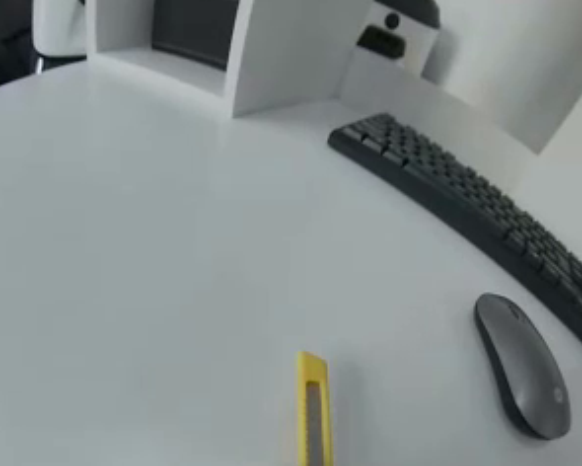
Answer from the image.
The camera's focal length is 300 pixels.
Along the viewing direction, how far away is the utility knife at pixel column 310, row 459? Depth: 8.8 cm.
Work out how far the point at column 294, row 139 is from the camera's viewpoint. About 30.4 cm from the camera.
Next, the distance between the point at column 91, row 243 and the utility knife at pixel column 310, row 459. Around 15.8 cm.
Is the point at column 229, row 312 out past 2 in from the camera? yes
